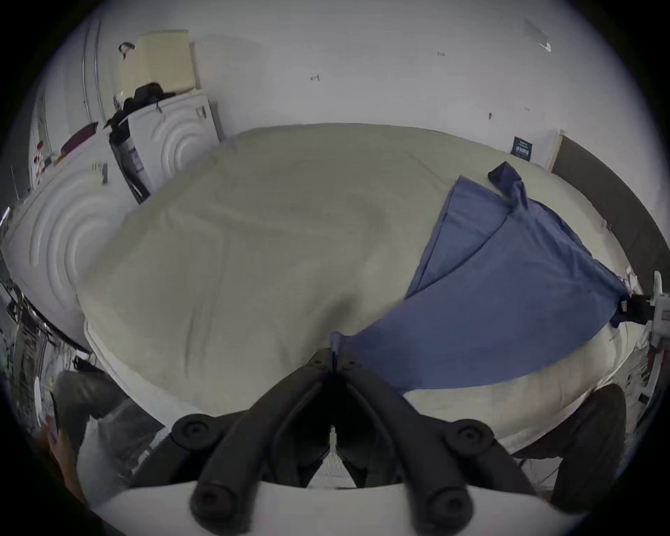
Estimate the camera's range to pixel (352, 98). In inches, please.
=> ~30.6 inches
Okay, how far behind pixel (278, 240) does pixel (477, 132) sit, in inches?
=> ~20.0 inches
Quick one: depth of pixel (165, 305), in inches?
=> ~7.7 inches
